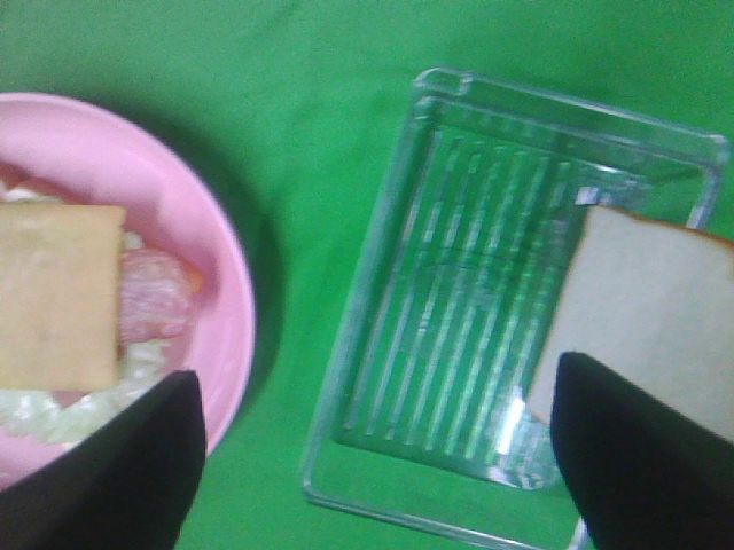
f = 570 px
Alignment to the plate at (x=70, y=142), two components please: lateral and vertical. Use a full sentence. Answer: The horizontal and vertical correction to target the plate at (x=70, y=142) is 0.143 m left and 0.022 m up.
